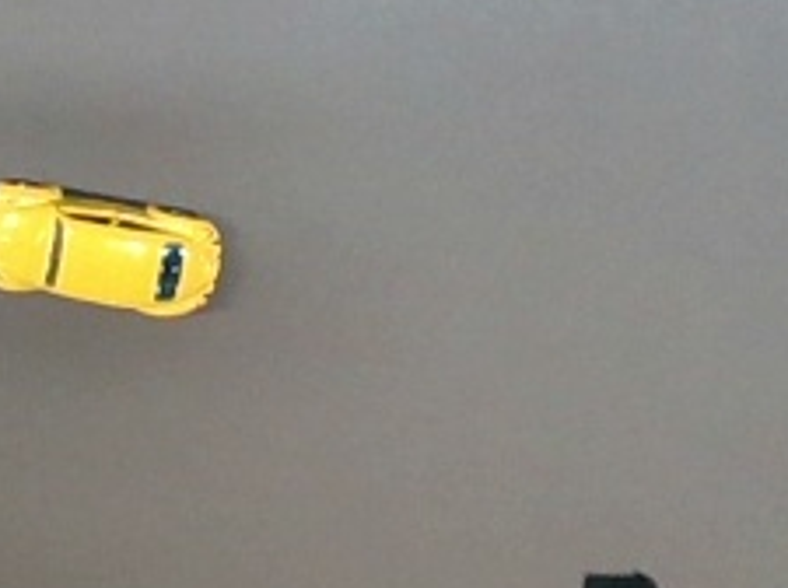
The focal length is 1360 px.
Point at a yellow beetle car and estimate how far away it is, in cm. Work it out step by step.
Position in the image: (96, 250)
Edges: (90, 303), (108, 200)
Apparent size = √((108 − 90)² + (303 − 200)²) = 105 px
Actual size ≈ 4.5 cm
Distance from the camera = focal length × actual size ÷ apparent size = 1360 × 4.5 ÷ 105 = 58.3 cm
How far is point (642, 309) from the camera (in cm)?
60.8
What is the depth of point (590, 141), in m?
0.60
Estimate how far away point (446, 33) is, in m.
0.60
